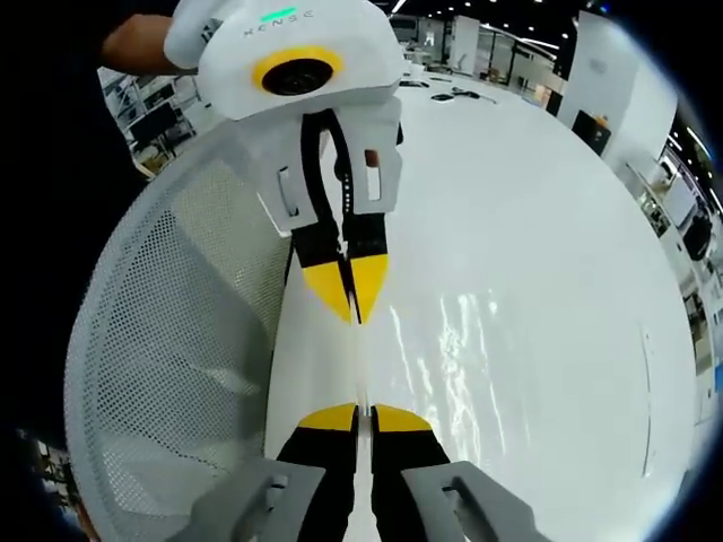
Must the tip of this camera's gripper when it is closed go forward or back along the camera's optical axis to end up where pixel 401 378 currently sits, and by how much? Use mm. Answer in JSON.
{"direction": "forward", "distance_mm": 68}

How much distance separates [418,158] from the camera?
0.36m

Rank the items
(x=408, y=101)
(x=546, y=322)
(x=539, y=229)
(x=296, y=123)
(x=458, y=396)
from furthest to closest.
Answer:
1. (x=408, y=101)
2. (x=539, y=229)
3. (x=546, y=322)
4. (x=458, y=396)
5. (x=296, y=123)

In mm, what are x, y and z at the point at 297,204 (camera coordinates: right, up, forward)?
(-33, 44, 116)

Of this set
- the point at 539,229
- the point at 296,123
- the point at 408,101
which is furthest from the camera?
the point at 408,101

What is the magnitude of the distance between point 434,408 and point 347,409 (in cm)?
11.9

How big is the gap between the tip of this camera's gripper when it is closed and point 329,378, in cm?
8.3

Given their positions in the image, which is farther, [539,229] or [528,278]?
[539,229]

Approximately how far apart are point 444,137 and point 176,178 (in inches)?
18.86

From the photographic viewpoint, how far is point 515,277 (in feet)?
0.80

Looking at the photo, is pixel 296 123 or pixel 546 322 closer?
pixel 296 123

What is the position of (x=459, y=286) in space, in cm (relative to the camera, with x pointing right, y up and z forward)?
(10.2, 0.4, 23.9)

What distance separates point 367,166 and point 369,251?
4.7 cm

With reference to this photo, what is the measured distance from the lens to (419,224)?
279 mm

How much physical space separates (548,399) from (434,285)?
0.596 ft

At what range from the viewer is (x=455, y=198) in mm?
306

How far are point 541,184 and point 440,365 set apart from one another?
1.407ft

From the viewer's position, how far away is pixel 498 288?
237mm

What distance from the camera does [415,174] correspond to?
1.087 ft

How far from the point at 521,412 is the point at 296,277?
27.0cm

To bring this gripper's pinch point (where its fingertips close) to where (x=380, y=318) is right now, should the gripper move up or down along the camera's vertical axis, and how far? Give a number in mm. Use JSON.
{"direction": "up", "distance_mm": 28}

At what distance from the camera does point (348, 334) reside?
21.6cm

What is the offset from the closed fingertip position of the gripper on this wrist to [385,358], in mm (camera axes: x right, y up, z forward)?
(9, -5, 77)

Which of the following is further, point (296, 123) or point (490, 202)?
point (490, 202)

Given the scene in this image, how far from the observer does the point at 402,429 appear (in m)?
0.08

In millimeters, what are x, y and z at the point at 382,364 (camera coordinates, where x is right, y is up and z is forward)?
(18, -65, 203)

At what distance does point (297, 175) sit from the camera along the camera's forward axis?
10.7 cm
